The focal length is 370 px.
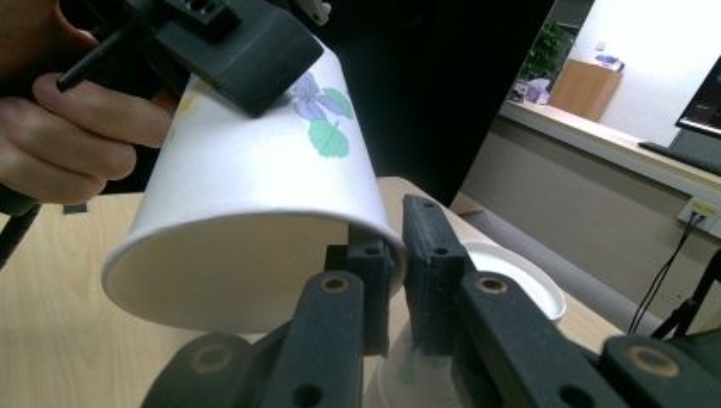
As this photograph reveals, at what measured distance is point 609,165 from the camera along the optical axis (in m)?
1.34

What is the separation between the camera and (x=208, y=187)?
0.260 ft

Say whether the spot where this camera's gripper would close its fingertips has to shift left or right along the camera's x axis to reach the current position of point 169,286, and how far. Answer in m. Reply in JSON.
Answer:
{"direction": "left", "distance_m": 0.065}

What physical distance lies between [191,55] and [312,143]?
29mm

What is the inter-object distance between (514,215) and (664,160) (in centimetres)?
60.1

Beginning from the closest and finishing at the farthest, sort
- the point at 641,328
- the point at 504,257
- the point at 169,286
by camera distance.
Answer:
the point at 169,286, the point at 504,257, the point at 641,328

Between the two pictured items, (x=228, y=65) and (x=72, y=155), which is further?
(x=72, y=155)

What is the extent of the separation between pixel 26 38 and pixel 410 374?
21.0cm

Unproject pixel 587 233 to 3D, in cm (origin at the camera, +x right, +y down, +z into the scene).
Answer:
(88.4, 11.7, 142.7)

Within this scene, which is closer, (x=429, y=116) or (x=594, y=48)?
(x=429, y=116)

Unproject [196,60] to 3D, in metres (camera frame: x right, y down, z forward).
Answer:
(-0.031, -0.027, 0.070)

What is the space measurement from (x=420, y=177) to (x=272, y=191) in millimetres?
1254

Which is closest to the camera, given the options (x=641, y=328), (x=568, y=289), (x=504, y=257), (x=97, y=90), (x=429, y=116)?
(x=97, y=90)

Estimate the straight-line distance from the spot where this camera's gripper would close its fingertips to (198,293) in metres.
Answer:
0.07

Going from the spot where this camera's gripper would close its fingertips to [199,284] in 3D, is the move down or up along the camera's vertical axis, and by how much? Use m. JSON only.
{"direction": "down", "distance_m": 0.021}

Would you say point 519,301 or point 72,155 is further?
point 72,155

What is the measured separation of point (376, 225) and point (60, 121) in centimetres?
13.3

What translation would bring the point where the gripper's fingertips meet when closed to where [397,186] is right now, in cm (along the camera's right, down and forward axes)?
(6.1, -3.9, 58.0)

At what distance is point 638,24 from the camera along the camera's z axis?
6.781 feet

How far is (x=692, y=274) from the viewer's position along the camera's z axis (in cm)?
116.2

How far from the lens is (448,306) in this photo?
0.08 m

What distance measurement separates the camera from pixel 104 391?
250 millimetres

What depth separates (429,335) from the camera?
81mm

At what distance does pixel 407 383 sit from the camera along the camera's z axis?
0.17 m

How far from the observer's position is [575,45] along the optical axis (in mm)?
2377

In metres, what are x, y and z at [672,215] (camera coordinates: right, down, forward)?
(1.021, 0.038, 1.197)

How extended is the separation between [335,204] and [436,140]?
122.8 centimetres
